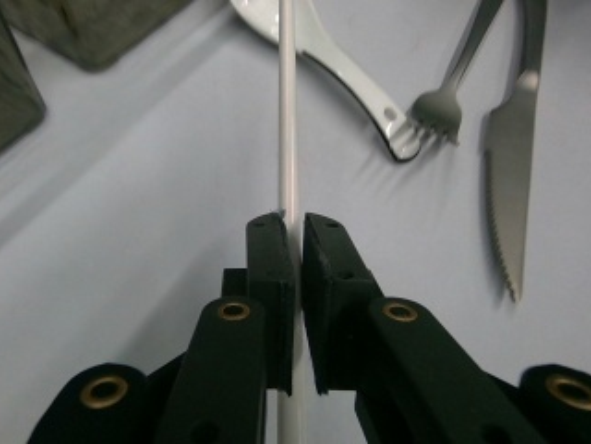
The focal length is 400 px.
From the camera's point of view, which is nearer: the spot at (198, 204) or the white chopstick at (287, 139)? The white chopstick at (287, 139).
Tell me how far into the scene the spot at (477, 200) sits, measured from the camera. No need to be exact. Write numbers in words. Eighteen centimetres.
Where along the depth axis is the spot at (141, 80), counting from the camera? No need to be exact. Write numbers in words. Eighteen centimetres.
